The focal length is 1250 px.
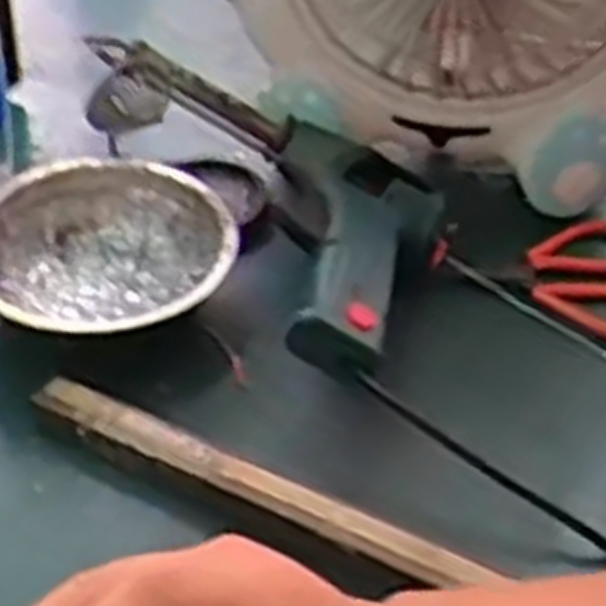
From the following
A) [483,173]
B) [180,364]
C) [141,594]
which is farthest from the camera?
[483,173]

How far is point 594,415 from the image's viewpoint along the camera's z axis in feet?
1.798

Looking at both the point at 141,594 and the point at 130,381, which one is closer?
the point at 141,594

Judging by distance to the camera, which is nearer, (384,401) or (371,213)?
(384,401)

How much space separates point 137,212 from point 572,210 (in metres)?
0.220

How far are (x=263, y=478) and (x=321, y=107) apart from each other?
0.229 metres

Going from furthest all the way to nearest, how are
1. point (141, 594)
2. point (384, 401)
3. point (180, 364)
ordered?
point (180, 364) > point (384, 401) > point (141, 594)

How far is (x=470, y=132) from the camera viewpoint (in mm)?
651

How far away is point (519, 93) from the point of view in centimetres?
64.4

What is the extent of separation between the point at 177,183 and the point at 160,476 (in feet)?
0.538

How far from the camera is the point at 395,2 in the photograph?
24.49 inches

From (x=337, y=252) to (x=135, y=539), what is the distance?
153 mm

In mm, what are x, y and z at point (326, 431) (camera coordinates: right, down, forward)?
(9, 54, 533)

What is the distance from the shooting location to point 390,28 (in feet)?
2.209

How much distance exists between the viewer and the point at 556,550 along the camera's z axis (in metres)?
0.503

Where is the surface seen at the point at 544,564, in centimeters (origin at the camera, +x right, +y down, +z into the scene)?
(9.3, 10.1, 50.6)

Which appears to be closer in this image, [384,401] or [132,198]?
[384,401]

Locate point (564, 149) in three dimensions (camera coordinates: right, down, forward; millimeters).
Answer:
(126, -75, 618)

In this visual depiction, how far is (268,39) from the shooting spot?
25.33 inches

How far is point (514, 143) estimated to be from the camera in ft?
2.136

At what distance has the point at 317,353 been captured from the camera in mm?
527

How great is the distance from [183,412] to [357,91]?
19.6 centimetres

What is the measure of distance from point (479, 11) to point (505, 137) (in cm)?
7.1
